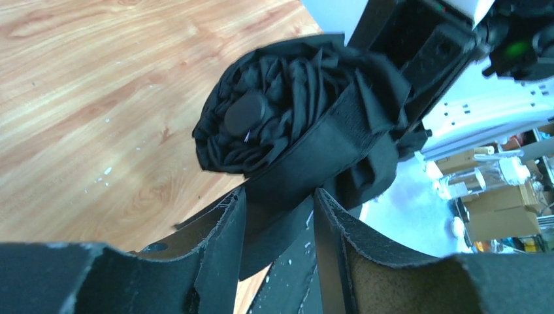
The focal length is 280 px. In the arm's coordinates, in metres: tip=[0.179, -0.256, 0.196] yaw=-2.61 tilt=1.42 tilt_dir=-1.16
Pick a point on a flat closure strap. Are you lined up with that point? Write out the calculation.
Flat closure strap: at (307, 157)
Where the gripper would land if lowered vertically: (279, 192)
Gap right in the picture ≈ -0.004 m
Gap up in the picture ≈ 0.008 m
Picture right, in the arm's axes = (cos(yaw), sin(yaw)) = (cos(-2.61), sin(-2.61)) = (-0.862, -0.507)
Picture up, in the arm's axes = (-sin(yaw), cos(yaw)) = (0.507, -0.862)
Move = gap right × picture right + gap up × picture up = -0.004 × (-0.862, -0.507) + 0.008 × (0.507, -0.862) = (0.008, -0.005) m
New position = tip + move = (0.179, -0.256) + (0.008, -0.005) = (0.187, -0.261) m
Length of the move = √(0.008² + (-0.005)²) = 0.009 m
Lined up (within 0.02 m)? 0.009 < 0.02, so yes
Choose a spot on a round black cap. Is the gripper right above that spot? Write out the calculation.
Round black cap: at (243, 112)
Where the gripper would land if lowered vertically: (279, 192)
Gap right in the picture ≈ -0.035 m
Gap up in the picture ≈ 0.025 m
Picture right, in the arm's axes = (cos(yaw), sin(yaw)) = (cos(-2.61), sin(-2.61)) = (-0.862, -0.507)
Picture up, in the arm's axes = (-sin(yaw), cos(yaw)) = (0.507, -0.862)
Move = gap right × picture right + gap up × picture up = -0.035 × (-0.862, -0.507) + 0.025 × (0.507, -0.862) = (0.043, -0.004) m
New position = tip + move = (0.179, -0.256) + (0.043, -0.004) = (0.222, -0.260) m
Length of the move = √(0.043² + (-0.004)²) = 0.043 m
Lined up (within 0.02 m)? 0.043 ≥ 0.02, so no
